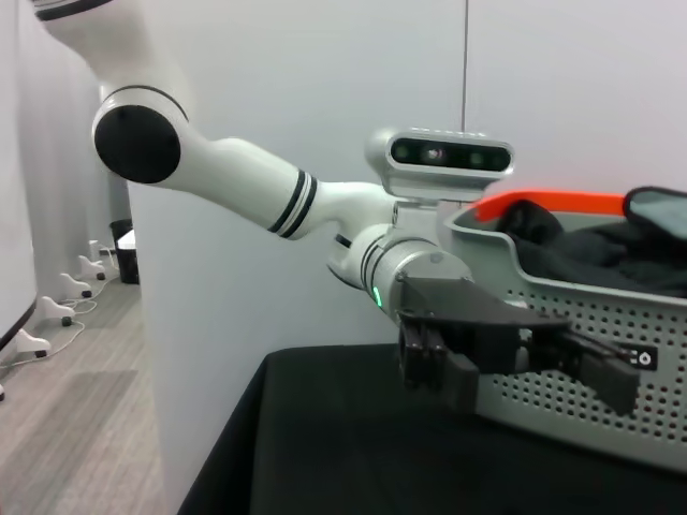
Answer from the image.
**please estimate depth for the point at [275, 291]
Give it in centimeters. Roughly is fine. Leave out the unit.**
83

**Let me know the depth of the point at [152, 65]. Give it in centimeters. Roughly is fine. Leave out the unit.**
46

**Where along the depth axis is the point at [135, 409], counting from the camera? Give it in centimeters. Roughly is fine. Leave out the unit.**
240

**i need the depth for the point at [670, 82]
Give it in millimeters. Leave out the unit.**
805

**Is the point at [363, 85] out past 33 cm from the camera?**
yes

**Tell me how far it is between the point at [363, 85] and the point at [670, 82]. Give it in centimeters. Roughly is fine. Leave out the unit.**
38

